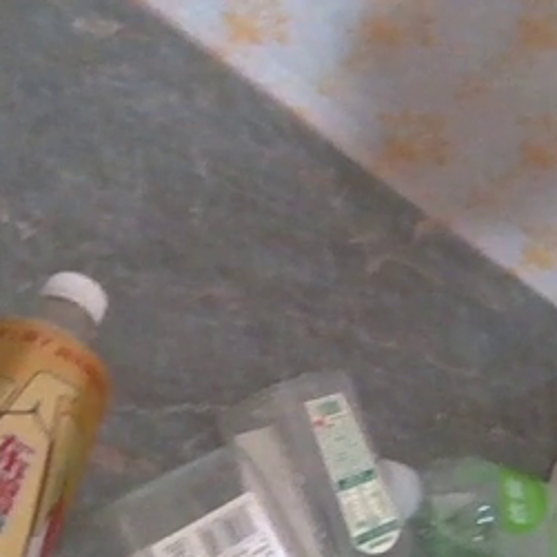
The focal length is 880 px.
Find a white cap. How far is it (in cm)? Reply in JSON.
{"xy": [78, 289], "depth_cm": 39.0}
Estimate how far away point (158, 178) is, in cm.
51.5
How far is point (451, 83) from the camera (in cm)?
58.0
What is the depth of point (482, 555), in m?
0.462
